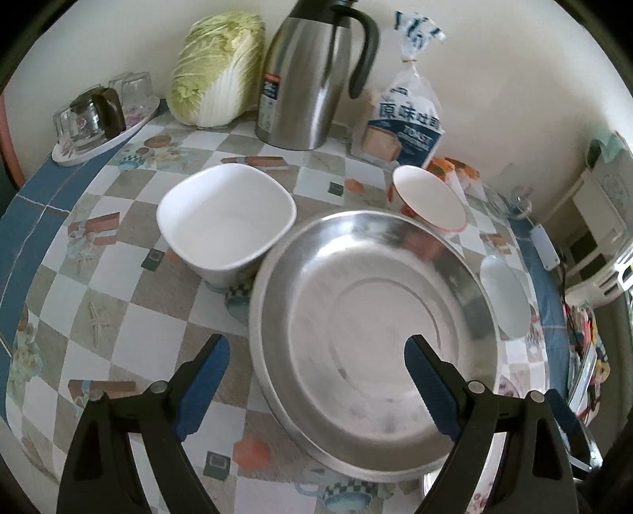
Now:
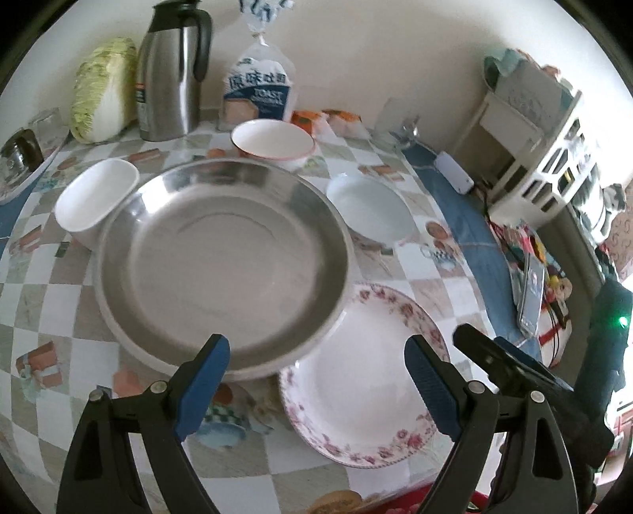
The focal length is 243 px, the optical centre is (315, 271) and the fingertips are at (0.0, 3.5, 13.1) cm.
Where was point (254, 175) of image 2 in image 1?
[423, 244]
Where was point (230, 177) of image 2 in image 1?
[398, 237]
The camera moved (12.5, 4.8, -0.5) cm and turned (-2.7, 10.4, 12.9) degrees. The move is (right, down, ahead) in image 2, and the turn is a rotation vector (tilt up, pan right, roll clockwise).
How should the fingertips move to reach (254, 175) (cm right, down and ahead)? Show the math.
Match in image 1: (423, 244)
Lens distortion: too large to triangulate
Depth ≈ 24.8 cm
Right of the camera ≈ -6.7 cm
Down from the camera ≈ -10.6 cm
From the fingertips = (right, down, depth) - fingertips = (-6.7, -10.6, 24.8) - (0.0, 3.5, 13.1) = (-6.7, -14.1, 11.7) cm
Would closing now pinch that exact spot? no
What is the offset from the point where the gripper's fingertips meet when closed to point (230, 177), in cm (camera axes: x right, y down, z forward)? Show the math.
Match in image 1: (398, 237)
Lens distortion: too large to triangulate
Depth ≈ 24.3 cm
Right of the camera ≈ -9.4 cm
Down from the camera ≈ -10.5 cm
From the fingertips = (right, down, depth) - fingertips = (-9.4, -10.5, 24.3) - (0.0, 3.5, 13.1) = (-9.4, -14.0, 11.2) cm
Would closing now pinch that exact spot? no
